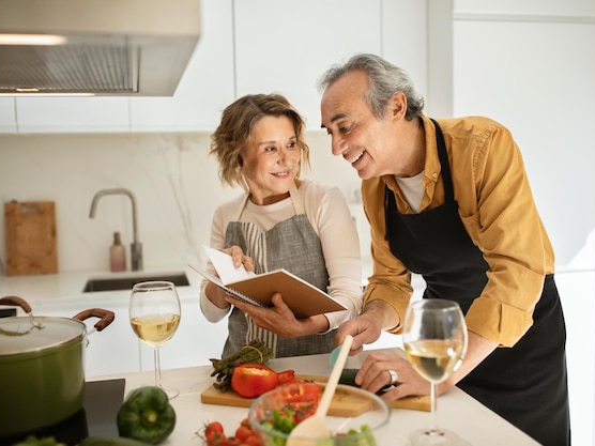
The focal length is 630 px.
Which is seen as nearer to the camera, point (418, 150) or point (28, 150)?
point (418, 150)

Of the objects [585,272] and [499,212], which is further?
[585,272]

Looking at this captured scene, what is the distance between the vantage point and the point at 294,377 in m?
1.44

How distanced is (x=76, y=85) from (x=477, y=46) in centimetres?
212

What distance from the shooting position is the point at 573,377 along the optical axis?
10.3 feet

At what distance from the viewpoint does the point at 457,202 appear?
1732 millimetres

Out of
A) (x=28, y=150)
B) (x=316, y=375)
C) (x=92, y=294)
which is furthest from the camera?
(x=28, y=150)

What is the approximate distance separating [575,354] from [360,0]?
6.73ft

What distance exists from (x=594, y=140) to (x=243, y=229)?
2019 mm

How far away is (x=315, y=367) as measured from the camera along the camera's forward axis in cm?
156

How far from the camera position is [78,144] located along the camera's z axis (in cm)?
342

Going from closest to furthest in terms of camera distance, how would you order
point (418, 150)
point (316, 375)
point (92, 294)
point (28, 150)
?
point (316, 375) → point (418, 150) → point (92, 294) → point (28, 150)

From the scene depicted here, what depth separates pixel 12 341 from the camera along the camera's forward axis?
1.13 metres

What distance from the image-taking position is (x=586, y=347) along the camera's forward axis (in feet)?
10.3

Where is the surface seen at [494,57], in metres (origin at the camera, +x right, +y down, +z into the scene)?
(0.93, -0.79, 3.01)

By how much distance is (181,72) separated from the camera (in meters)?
1.30

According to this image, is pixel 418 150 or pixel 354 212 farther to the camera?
pixel 354 212

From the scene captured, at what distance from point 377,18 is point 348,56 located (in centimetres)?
26

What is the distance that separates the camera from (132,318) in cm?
132

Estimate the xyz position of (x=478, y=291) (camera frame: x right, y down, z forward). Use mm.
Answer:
(554, 209, 1944)

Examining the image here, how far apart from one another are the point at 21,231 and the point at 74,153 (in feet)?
1.62

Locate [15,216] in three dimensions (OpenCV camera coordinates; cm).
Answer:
(-148, -3, 331)

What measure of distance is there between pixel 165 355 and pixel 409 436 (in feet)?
6.18
